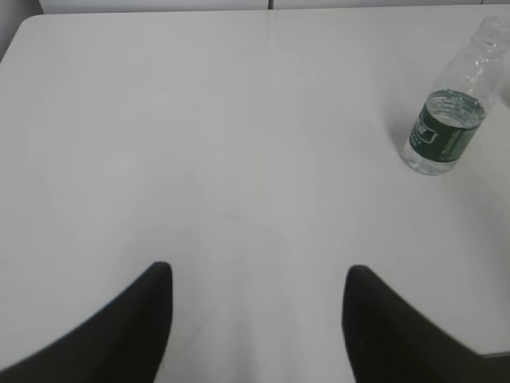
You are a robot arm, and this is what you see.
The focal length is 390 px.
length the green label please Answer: Estimated 7.7 centimeters.
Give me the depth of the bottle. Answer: Roughly 35.8 centimeters.
